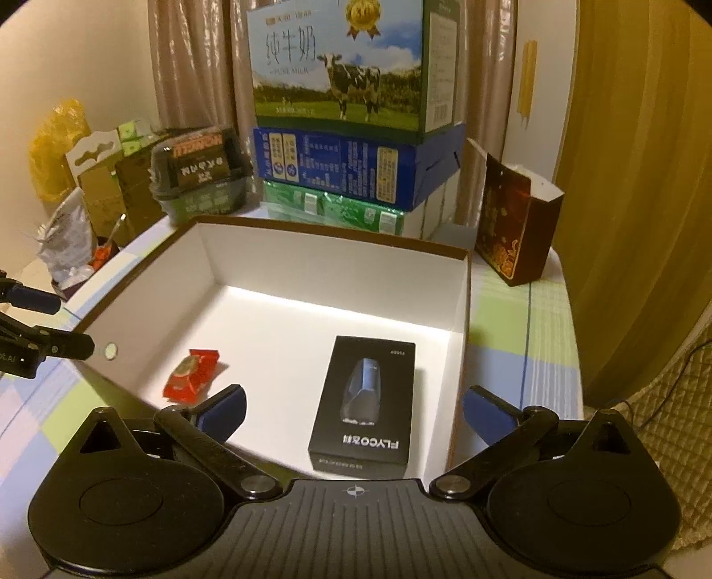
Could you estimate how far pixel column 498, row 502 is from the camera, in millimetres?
49 millimetres
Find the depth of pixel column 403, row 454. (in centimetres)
23.4 centimetres
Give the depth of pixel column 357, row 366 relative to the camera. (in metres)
0.293 metres
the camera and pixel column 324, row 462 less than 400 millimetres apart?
Yes
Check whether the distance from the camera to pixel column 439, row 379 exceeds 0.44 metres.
No
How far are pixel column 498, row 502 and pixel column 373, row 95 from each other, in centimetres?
37.4 centimetres
